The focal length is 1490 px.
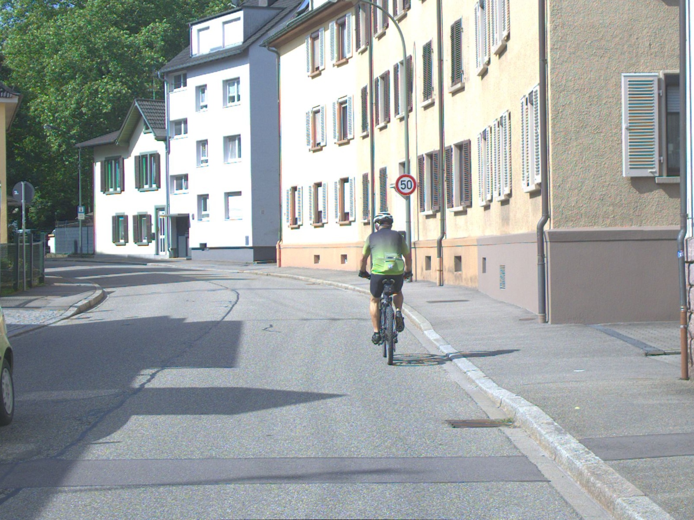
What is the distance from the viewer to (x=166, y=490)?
29.1 ft

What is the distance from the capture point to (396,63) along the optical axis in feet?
150

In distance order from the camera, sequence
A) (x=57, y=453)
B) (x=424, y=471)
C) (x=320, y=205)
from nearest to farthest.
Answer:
(x=424, y=471) → (x=57, y=453) → (x=320, y=205)

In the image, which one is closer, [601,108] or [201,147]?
[601,108]

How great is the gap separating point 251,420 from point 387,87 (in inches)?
1422

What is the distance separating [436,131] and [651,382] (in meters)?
26.0

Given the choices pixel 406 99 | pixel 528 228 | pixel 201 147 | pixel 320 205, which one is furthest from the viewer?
pixel 201 147

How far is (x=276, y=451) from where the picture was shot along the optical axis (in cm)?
1037

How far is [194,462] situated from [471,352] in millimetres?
9059

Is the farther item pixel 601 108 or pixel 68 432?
pixel 601 108

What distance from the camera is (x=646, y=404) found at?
11.9 m

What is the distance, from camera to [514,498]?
28.2 feet

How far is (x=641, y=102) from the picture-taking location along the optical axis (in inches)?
867

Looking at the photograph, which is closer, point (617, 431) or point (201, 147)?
point (617, 431)

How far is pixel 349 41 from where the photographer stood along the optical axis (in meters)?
53.4

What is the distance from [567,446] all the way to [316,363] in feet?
25.0

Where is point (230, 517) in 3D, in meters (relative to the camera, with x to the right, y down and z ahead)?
(-0.62, 1.38, 7.99)

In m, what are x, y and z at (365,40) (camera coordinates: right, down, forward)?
(0.65, -7.58, 51.50)

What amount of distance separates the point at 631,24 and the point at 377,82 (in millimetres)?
28053

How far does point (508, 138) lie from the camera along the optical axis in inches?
1147

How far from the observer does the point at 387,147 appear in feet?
156

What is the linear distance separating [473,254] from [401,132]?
424 inches

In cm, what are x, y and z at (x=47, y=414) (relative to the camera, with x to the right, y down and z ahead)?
(-260, 133, 1285)
